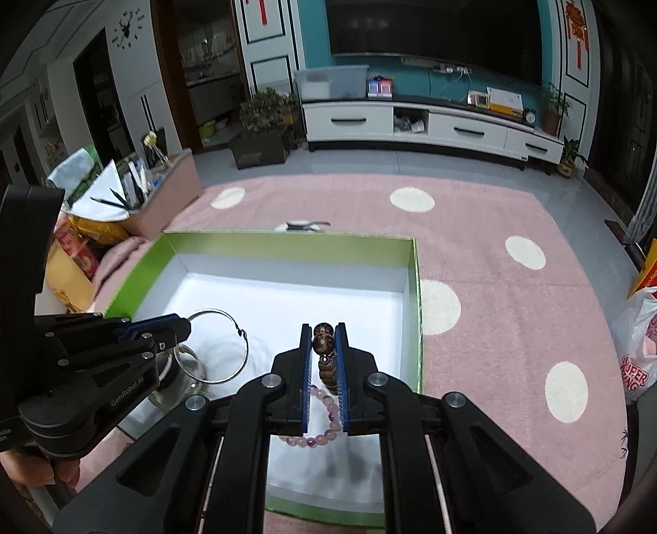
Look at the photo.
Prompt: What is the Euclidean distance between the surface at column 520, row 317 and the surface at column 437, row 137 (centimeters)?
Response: 162.0 cm

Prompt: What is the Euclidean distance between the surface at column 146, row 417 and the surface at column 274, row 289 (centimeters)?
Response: 19.7 cm

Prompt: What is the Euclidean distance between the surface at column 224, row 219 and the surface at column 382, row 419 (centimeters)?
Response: 39.3 cm

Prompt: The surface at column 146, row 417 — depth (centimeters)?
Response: 16.5 cm

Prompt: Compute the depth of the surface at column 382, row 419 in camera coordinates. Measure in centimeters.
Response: 6.2 cm

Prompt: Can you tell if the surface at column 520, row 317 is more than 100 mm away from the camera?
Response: yes

